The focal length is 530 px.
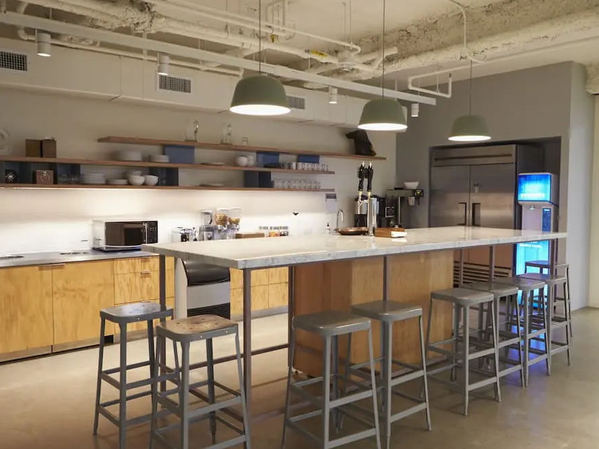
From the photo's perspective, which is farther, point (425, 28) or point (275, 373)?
point (425, 28)

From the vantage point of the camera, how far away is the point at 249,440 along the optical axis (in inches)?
113

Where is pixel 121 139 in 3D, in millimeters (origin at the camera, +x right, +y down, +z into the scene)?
(-1813, -866, 5530)

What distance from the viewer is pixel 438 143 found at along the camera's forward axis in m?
7.67

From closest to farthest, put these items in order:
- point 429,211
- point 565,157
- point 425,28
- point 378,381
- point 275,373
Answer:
1. point 378,381
2. point 275,373
3. point 425,28
4. point 565,157
5. point 429,211

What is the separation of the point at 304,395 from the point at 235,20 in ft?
9.56

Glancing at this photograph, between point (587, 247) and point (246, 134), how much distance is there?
4634 mm

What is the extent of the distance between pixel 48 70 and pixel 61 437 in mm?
3245

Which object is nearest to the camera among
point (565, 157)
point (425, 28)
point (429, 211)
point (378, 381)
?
point (378, 381)

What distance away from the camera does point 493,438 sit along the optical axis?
315 centimetres

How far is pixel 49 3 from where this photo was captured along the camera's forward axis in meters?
3.80

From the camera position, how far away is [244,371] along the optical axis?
294cm

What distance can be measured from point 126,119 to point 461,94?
444 cm

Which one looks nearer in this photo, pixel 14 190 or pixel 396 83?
pixel 14 190

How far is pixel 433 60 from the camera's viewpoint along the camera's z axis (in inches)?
208

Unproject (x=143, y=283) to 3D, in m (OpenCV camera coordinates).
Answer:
(-1.54, 0.59, 5.37)

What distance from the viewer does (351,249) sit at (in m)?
3.20

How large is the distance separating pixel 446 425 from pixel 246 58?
4.67m

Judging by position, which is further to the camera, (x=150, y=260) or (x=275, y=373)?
(x=150, y=260)

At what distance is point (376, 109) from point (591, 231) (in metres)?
4.38

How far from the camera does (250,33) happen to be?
5104mm

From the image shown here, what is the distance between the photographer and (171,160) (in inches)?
238

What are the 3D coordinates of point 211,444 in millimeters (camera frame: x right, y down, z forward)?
(-516, 1295, 3149)
